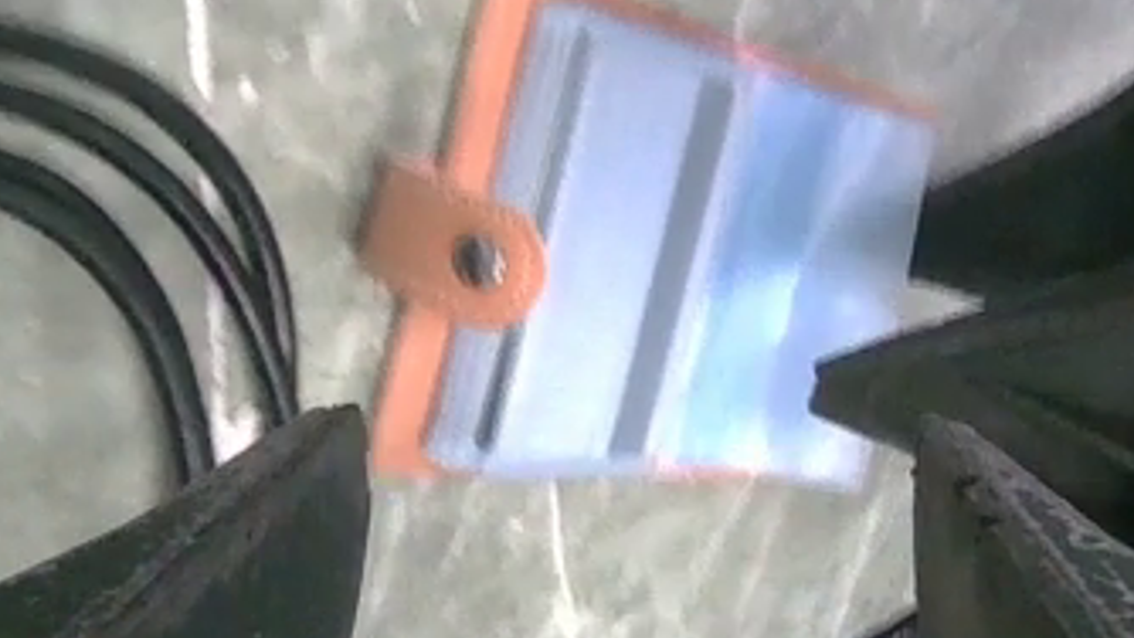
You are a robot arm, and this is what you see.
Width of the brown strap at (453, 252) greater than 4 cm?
no

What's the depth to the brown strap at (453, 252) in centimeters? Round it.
25 cm

